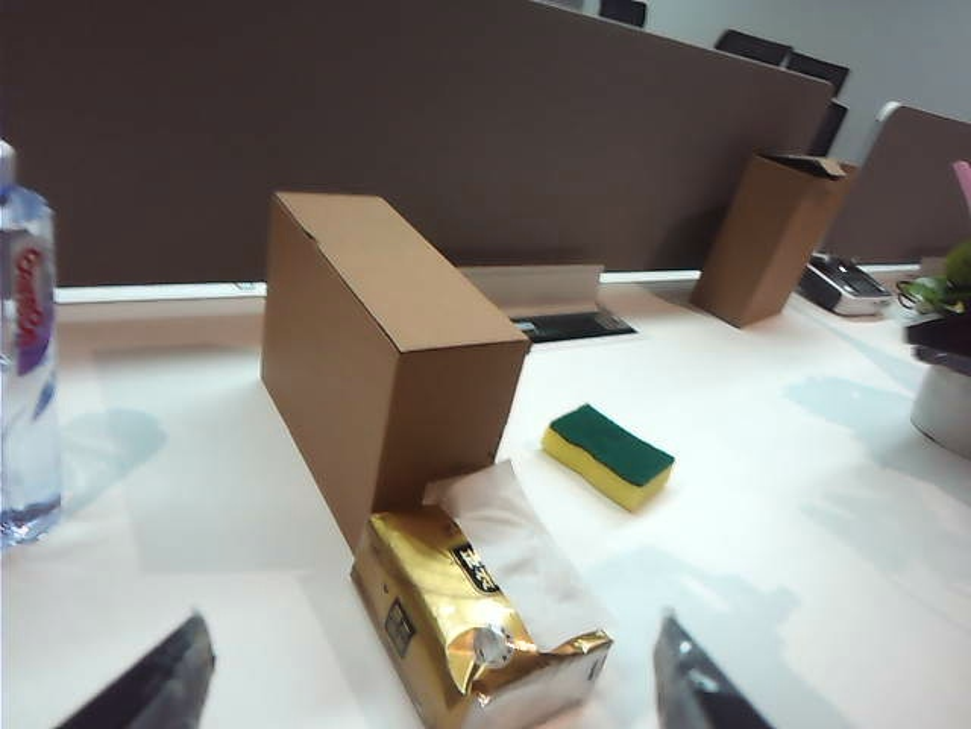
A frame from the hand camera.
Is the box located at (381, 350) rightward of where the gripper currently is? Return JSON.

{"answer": false}

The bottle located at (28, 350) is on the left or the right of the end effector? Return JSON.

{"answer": "left"}

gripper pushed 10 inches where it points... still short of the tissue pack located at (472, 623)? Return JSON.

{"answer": false}

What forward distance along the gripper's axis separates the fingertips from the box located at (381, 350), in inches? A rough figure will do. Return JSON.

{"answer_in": 11}

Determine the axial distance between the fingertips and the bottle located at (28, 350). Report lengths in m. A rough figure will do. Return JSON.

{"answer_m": 0.25}

